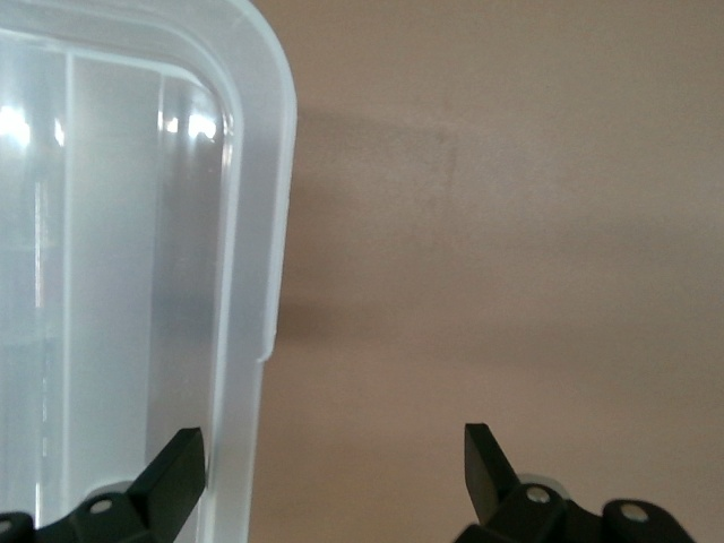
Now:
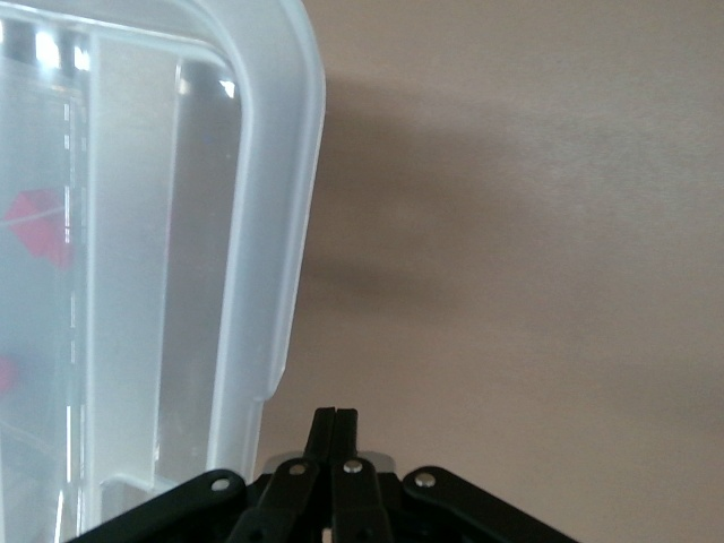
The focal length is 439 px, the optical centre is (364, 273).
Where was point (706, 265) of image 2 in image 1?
[656, 225]
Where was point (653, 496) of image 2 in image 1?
[645, 405]
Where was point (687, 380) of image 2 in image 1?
[655, 311]
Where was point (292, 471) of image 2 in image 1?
on the gripper
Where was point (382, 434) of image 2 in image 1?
[441, 420]
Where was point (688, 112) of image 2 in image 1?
[633, 120]
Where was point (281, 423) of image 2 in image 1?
[341, 440]
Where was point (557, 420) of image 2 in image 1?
[576, 365]
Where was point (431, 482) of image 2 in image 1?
on the gripper
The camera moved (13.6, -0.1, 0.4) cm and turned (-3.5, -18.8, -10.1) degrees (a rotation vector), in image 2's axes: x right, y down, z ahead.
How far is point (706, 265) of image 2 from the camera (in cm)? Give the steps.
Match in image 1: (656, 225)
Lens distortion: small
With the camera's turn undone = (656, 225) rotated by (3.5, 18.8, 10.1) degrees = (947, 262)
Disparity in x = 947 − 706 = 241 px
Pixels from centre = 947 − 364 = 583 px
Depth = (focal length × move right − pixels from centre × move ahead) / disparity = (439 × 13.6 − 583 × 0.4) / 241 = (5970.4 − 233.2) / 241 = 5737.2 / 241 = 23.8 cm
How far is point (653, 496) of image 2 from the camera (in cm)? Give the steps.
Match in image 1: (645, 405)
Lens distortion: small
With the camera's turn undone = (645, 405) rotated by (3.5, 18.8, 10.1) degrees = (862, 490)
Disparity in x = 862 − 653 = 209 px
Pixels from centre = 862 − 364 = 498 px
Depth = (focal length × move right − pixels from centre × move ahead) / disparity = (439 × 13.6 − 498 × 0.4) / 209 = (5970.4 − 199.2) / 209 = 5771.2 / 209 = 27.6 cm
